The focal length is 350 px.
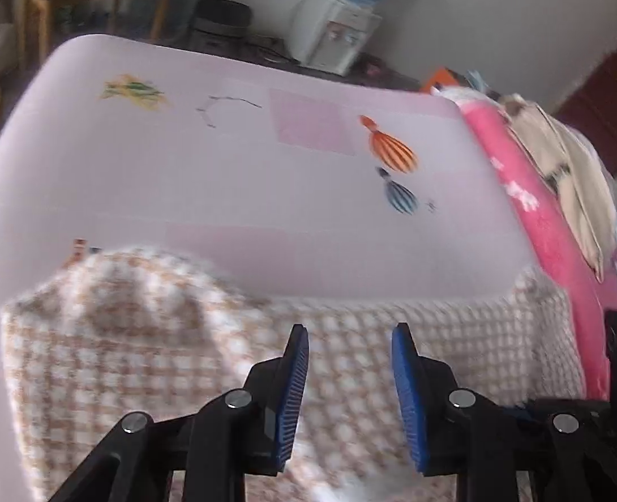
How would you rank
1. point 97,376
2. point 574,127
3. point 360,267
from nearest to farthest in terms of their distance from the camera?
1. point 97,376
2. point 360,267
3. point 574,127

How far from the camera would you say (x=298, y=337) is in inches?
4.44

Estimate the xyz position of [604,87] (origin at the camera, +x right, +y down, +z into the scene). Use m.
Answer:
(2.294, -1.323, 1.769)

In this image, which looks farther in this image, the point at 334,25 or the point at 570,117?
the point at 570,117

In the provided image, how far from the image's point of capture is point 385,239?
0.31m

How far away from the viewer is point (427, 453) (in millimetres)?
63

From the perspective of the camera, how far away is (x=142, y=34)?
1.08m

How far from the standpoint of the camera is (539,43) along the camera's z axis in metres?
1.62

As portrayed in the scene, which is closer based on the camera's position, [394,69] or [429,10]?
[429,10]

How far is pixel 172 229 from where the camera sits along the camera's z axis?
0.23m

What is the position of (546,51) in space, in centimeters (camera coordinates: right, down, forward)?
(158.8, -139.4, 168.4)

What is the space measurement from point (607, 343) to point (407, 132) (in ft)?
1.12

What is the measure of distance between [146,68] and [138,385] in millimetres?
312

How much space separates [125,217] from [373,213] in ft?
0.71

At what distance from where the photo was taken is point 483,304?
249 millimetres

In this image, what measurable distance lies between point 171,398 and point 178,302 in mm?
47

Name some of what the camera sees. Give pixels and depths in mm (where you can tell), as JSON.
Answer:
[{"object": "pink blanket", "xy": [535, 205], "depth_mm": 424}, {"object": "knit garment", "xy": [133, 375], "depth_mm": 147}, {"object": "water dispenser", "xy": [342, 24]}, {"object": "bed", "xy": [213, 205], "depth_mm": 256}, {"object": "pale pink worktop", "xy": [133, 205], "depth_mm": 227}]

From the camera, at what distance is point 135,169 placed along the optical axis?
242 millimetres
